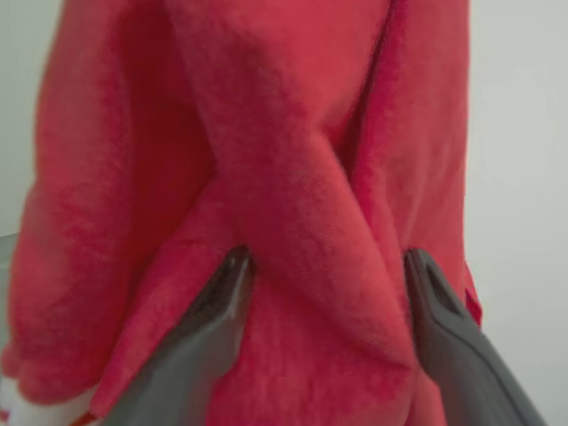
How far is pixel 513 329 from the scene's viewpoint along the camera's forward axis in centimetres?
55.6

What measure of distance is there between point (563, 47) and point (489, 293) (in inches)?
13.79

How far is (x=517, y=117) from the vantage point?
0.494 metres

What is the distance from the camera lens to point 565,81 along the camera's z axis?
0.447 metres

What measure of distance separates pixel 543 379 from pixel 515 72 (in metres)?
0.451

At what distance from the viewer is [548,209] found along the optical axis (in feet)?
1.603

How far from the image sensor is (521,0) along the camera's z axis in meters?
0.462

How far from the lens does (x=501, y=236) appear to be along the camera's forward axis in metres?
0.541

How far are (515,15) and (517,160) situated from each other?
0.182 meters

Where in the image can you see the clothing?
(270, 114)

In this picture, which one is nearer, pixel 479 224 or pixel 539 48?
pixel 539 48

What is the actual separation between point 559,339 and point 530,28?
0.426 meters

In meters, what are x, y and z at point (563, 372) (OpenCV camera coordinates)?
(0.408, 0.234, 0.516)

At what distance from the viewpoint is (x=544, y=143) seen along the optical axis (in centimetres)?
47.7

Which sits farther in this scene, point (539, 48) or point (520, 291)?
point (520, 291)

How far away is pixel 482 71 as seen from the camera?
1.680ft

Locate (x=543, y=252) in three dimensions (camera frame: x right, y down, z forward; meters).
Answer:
(0.358, 0.054, 0.503)
